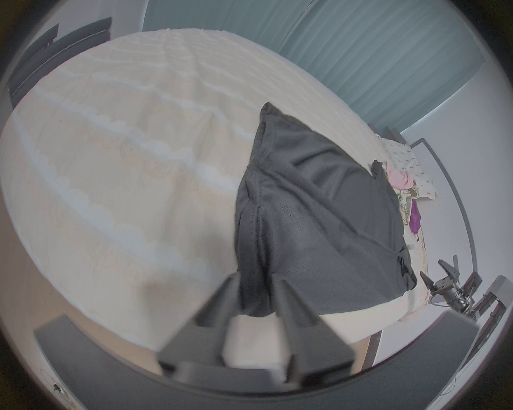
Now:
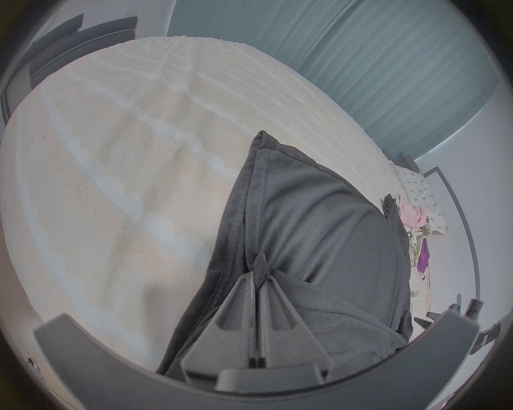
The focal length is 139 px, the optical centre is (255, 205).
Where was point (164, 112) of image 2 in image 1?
[184, 93]
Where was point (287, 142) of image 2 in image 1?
[286, 113]
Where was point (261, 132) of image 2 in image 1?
[266, 104]
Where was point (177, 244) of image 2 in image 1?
[224, 182]
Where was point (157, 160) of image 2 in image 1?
[192, 126]
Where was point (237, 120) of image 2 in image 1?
[244, 99]
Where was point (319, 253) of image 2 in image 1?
[324, 193]
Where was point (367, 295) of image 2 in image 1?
[367, 236]
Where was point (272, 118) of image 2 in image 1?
[269, 97]
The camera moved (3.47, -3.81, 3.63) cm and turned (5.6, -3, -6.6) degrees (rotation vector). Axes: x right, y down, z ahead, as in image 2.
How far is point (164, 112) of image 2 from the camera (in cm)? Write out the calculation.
In image 1: (184, 93)
Lens distortion: too large to triangulate
Depth by eye ≈ 12.3 cm
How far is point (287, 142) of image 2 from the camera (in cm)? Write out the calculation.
In image 1: (286, 113)
Lens distortion: too large to triangulate
Depth by eye ≈ 20.1 cm
